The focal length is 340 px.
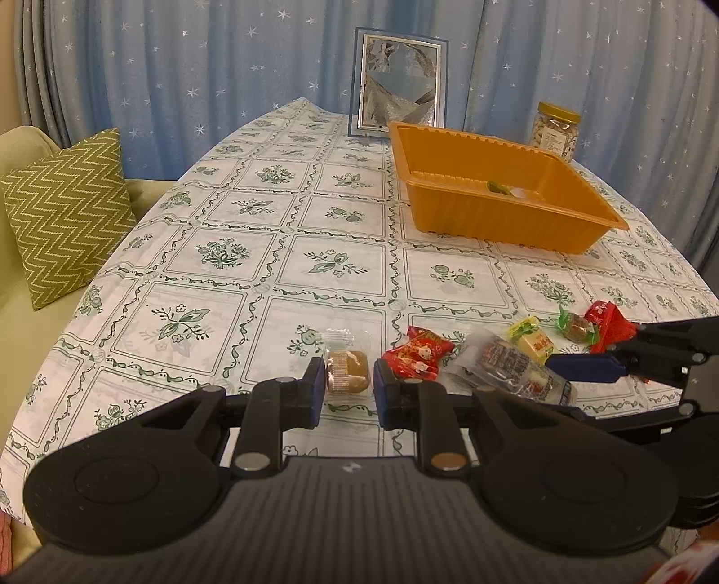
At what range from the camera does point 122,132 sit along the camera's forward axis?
81.4 cm

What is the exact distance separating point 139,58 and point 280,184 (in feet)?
2.751

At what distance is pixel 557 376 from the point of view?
175mm

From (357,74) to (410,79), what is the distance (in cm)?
9.6

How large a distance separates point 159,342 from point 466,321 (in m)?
0.219

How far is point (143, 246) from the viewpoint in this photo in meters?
0.271

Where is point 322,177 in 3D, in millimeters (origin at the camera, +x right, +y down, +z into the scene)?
(-37, -137, 416)

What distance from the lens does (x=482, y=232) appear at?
321mm

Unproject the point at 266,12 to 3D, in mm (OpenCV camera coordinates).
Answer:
(-211, -682, 616)

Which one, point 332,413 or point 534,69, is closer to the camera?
point 332,413

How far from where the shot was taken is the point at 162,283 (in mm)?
242

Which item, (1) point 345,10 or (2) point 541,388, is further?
(1) point 345,10

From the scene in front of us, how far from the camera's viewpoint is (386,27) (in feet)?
2.148

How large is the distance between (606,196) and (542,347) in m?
0.535

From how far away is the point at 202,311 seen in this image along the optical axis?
224 millimetres

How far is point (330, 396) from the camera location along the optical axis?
0.183 metres

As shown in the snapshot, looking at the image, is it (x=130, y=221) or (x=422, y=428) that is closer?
(x=422, y=428)

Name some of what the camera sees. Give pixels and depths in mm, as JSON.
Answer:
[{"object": "sweet packet", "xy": [418, 354], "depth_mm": 189}, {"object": "cushion", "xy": [68, 215], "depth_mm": 593}, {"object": "long bar packet", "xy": [507, 363], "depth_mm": 181}, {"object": "jar", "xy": [557, 130], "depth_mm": 513}, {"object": "crumpled packet", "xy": [609, 319], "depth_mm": 214}, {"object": "tray", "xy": [503, 227], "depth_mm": 311}]
